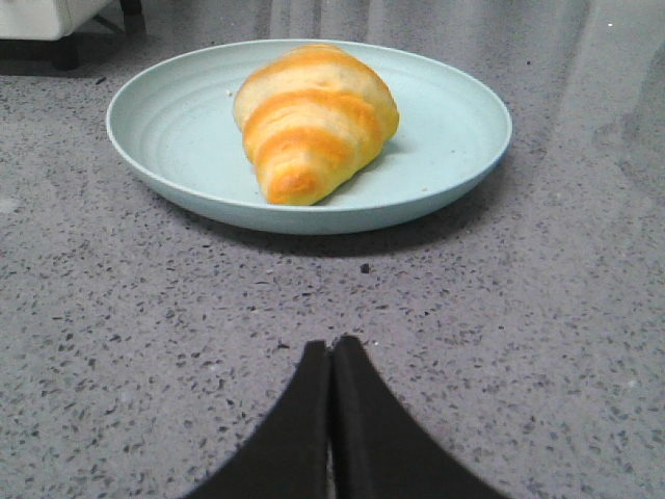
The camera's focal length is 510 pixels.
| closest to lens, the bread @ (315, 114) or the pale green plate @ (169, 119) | the bread |
